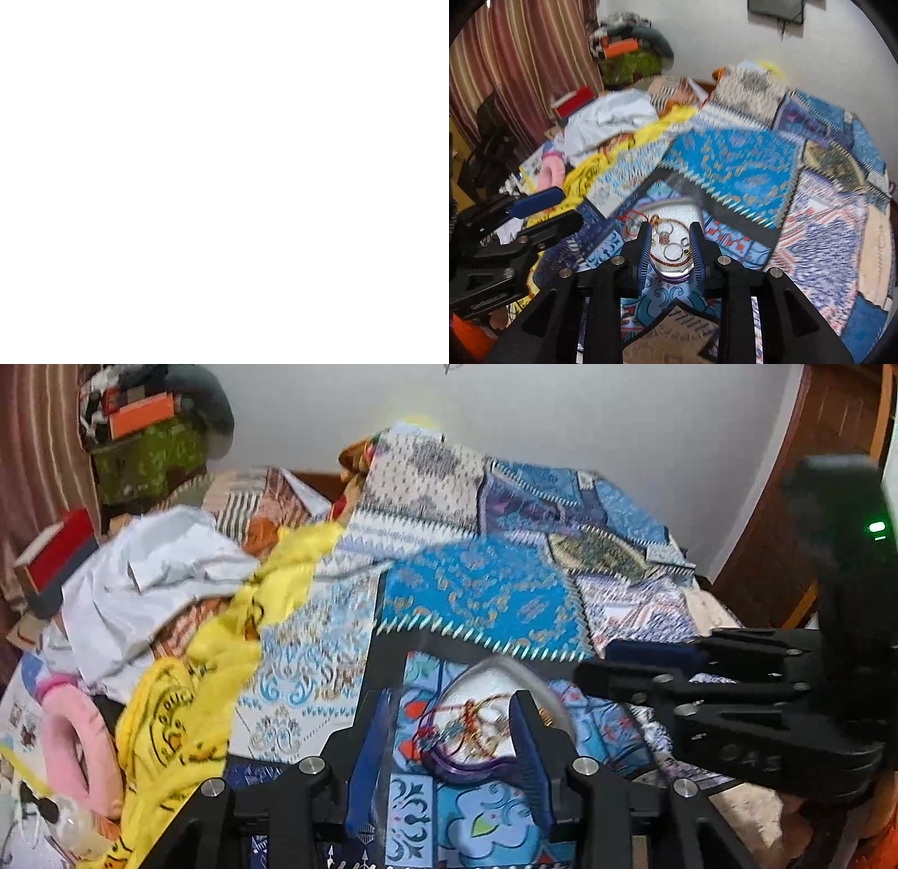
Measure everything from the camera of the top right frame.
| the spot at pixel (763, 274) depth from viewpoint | 6.6 cm |
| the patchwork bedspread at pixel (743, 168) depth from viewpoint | 26.4 cm |
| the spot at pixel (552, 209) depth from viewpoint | 48.4 cm |
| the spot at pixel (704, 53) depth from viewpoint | 113.9 cm |
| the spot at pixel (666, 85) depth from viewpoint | 89.4 cm |
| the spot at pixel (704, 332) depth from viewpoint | 11.3 cm |
